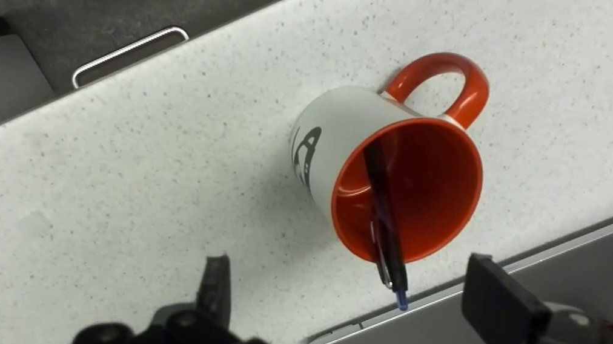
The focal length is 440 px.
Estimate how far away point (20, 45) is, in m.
1.100
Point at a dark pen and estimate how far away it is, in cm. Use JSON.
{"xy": [390, 248], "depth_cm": 24.2}
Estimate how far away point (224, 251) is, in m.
0.343
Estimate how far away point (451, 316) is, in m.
0.384
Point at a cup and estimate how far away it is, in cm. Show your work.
Position in the image: (337, 139)
Edge pixels: (379, 94), (436, 250)
Apparent size = √((436 - 379)² + (250 - 94)²) = 166 px
True size ≈ 9.7 cm
Distance = focal length · true size / apparent size = 440 · 9.7 / 166 = 25.7 cm
